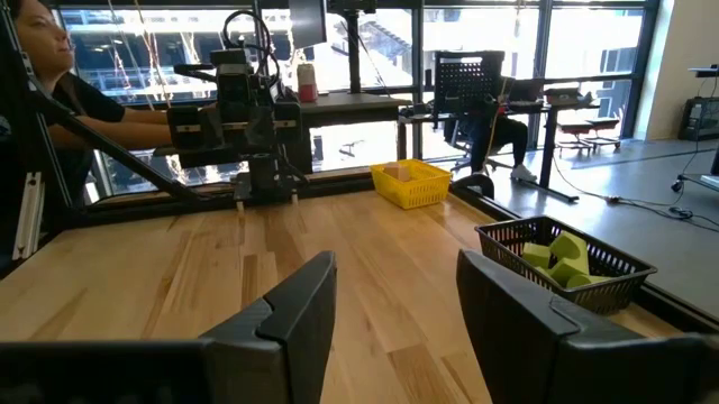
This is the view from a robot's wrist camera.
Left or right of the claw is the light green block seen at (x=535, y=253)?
It's right for the light green block seen at (x=535, y=253).
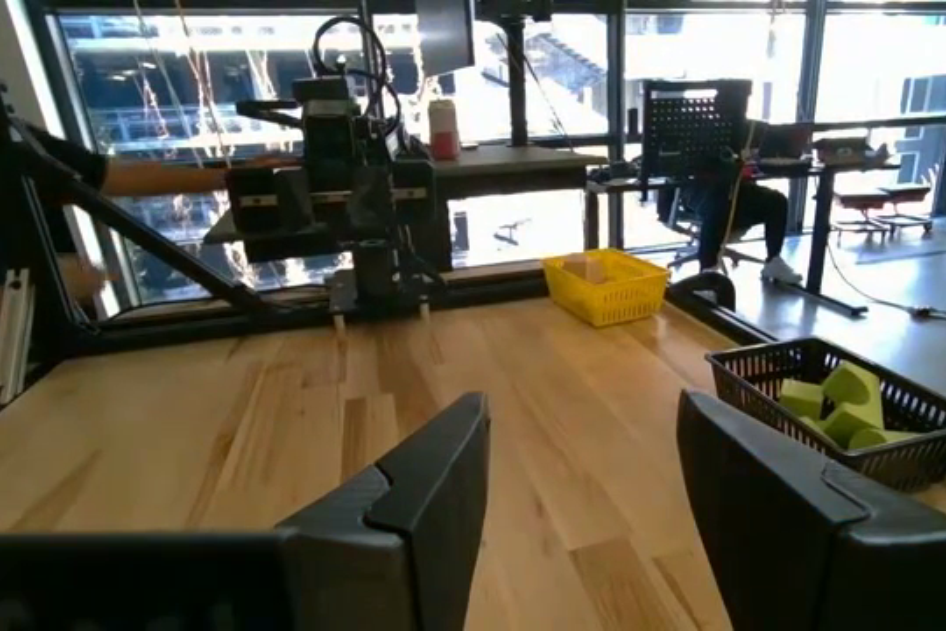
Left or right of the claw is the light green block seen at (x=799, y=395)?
It's right for the light green block seen at (x=799, y=395).
